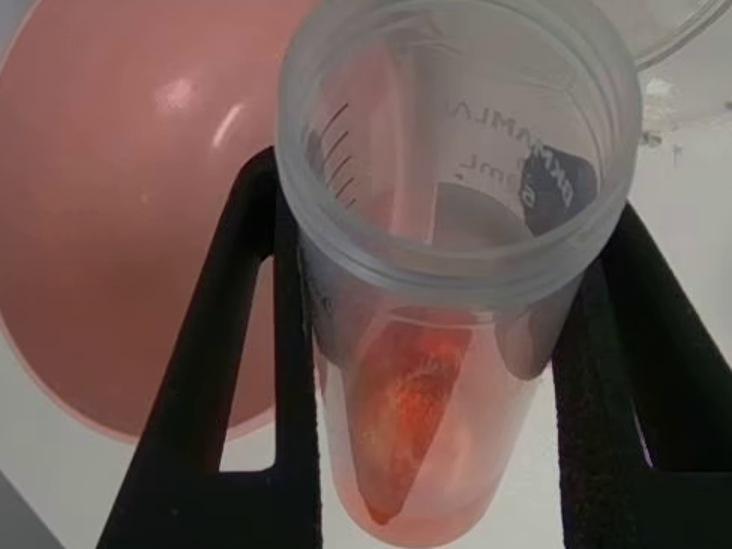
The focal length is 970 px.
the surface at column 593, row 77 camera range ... 4 in.
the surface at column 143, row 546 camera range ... 3 in.
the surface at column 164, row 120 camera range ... 13 in.
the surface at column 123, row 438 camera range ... 11 in.
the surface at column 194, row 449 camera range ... 3 in.
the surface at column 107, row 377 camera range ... 12 in.
